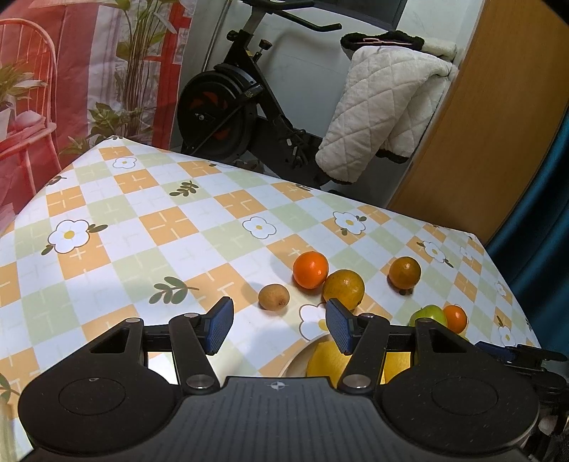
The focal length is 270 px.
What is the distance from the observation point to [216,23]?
107.1 centimetres

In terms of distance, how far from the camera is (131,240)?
0.260 metres

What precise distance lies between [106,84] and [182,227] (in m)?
0.681

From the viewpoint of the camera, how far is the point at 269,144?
3.642 feet

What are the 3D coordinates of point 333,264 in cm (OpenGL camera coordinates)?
(6.8, -3.0, -32.9)

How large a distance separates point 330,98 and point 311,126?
0.176 m

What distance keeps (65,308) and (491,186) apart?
2.749 ft

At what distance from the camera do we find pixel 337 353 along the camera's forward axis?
172 millimetres

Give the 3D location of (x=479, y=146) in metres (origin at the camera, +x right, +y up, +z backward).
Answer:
(0.493, 0.231, -0.484)

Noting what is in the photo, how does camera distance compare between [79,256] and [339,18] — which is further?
[339,18]

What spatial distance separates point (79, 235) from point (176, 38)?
0.845m

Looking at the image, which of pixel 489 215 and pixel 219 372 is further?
pixel 489 215

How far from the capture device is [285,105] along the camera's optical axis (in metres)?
1.247

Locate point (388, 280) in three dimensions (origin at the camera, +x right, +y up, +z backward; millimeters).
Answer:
(148, -54, -337)

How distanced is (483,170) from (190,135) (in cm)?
125.3

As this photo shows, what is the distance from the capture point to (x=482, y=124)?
45.4 cm

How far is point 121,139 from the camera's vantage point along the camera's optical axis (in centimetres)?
42.2

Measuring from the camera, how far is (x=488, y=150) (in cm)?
47.6

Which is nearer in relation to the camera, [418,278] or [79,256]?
[79,256]

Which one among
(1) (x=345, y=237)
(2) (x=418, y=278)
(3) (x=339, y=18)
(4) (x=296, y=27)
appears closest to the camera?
(2) (x=418, y=278)

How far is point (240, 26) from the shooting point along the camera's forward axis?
108.5 centimetres

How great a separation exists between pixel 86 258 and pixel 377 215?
454 millimetres

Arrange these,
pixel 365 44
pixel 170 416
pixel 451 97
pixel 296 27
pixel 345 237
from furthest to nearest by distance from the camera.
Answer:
pixel 296 27, pixel 365 44, pixel 451 97, pixel 345 237, pixel 170 416
